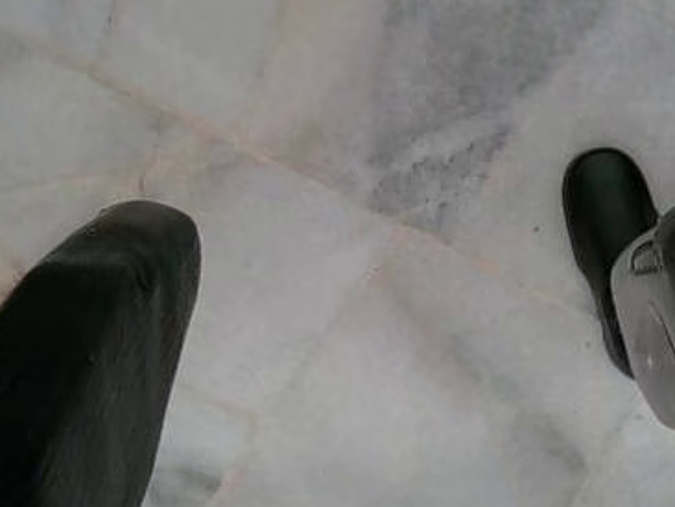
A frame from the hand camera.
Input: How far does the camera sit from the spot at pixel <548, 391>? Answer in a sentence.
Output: The depth of the spot at pixel <548, 391> is 647 millimetres.
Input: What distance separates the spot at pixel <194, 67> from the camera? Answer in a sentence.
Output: In camera coordinates, the spot at pixel <194, 67> has a depth of 657 millimetres.
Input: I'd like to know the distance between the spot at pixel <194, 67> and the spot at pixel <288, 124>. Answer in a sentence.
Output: Measured in 3D, the distance from the spot at pixel <194, 67> to the spot at pixel <288, 124> is 99 millimetres.
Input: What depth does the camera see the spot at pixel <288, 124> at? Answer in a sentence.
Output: The distance between the lens and the spot at pixel <288, 124> is 648 millimetres.
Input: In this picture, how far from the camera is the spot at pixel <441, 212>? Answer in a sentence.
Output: As far as I can tell, the spot at pixel <441, 212> is 635 millimetres from the camera.
